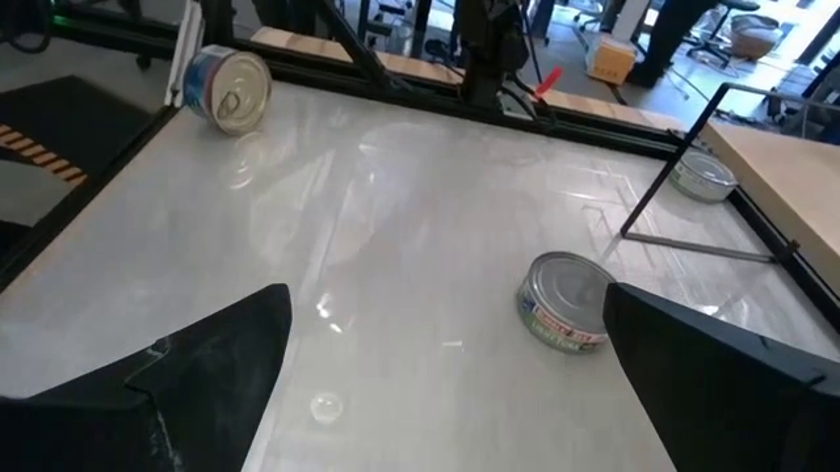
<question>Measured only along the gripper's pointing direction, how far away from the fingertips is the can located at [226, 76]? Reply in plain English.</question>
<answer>Around 37.6 centimetres to go.</answer>
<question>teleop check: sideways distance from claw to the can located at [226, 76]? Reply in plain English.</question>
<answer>21.3 centimetres left or so.</answer>
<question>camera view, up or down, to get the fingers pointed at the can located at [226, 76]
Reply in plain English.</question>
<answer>It's up.</answer>
